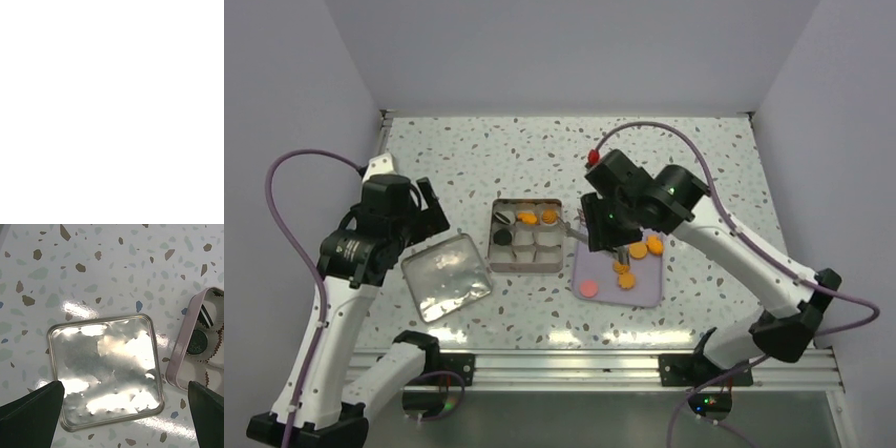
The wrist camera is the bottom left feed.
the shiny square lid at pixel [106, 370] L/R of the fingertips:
Left.
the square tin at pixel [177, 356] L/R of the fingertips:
Right.
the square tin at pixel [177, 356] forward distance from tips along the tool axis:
16.0cm.
